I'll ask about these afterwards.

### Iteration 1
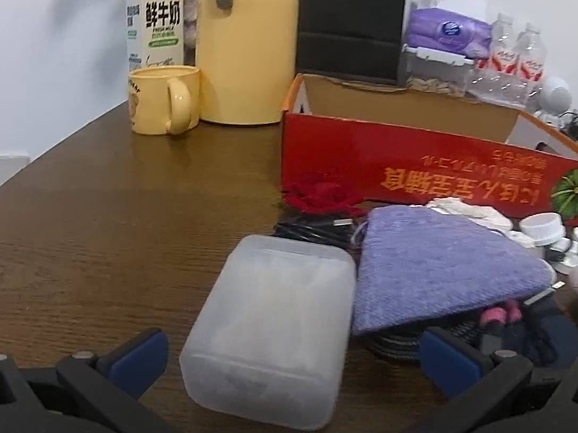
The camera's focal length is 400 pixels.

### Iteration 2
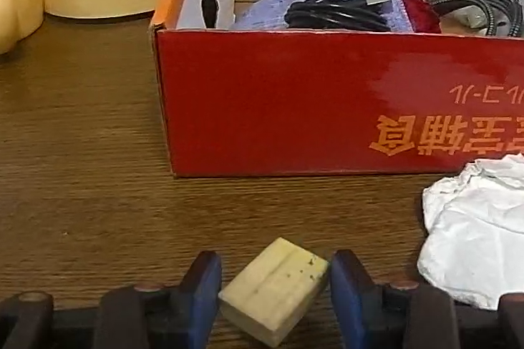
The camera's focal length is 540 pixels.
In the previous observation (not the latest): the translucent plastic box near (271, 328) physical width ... 2.5 inches.
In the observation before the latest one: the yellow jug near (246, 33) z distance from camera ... 17.9 inches.
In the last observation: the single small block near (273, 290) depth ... 5.9 inches.
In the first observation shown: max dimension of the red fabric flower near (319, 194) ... 2.2 inches.
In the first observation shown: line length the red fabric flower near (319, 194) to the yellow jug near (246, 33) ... 11.3 inches.
